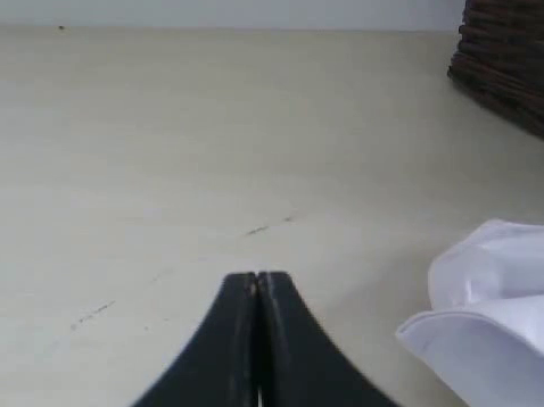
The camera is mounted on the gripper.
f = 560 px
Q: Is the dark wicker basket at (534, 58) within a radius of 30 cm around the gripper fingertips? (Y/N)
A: N
